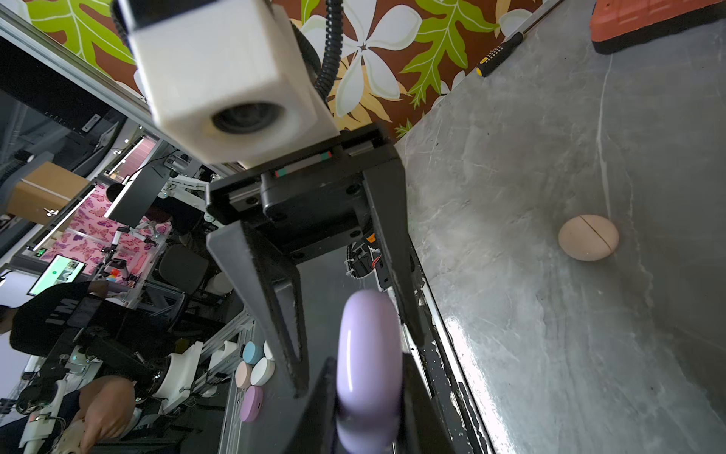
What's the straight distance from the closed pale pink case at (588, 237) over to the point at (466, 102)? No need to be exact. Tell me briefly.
That's roughly 0.37 m.
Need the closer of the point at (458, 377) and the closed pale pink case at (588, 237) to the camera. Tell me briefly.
The closed pale pink case at (588, 237) sits closer.
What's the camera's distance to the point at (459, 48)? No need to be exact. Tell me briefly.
It's about 0.60 m away.
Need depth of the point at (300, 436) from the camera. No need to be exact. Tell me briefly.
Estimated at 0.06 m.
